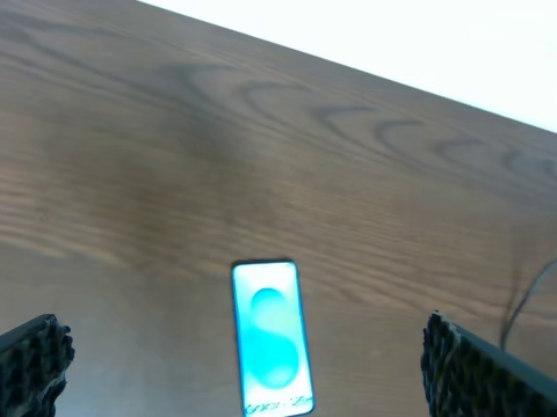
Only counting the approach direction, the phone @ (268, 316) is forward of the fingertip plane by 239 millimetres.
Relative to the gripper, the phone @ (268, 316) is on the right.
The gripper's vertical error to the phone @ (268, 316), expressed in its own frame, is 207 millimetres down.
